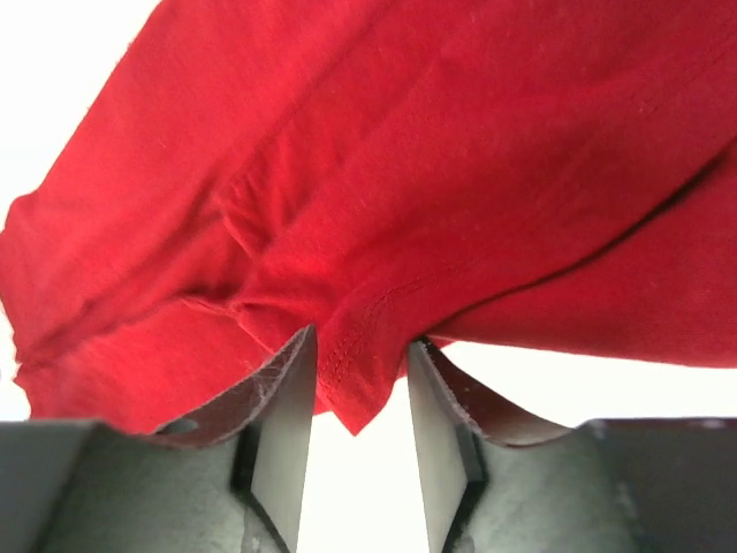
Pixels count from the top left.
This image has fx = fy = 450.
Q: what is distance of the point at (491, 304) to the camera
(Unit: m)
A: ~0.151 meters
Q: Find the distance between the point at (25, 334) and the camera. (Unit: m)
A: ~0.434 meters
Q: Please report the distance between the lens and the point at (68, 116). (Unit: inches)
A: ~13.1 inches
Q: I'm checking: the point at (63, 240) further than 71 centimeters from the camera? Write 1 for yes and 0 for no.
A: 0
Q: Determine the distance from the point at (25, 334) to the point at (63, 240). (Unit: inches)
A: ~6.3 inches
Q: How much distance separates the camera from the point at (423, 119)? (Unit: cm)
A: ~16.4 centimeters
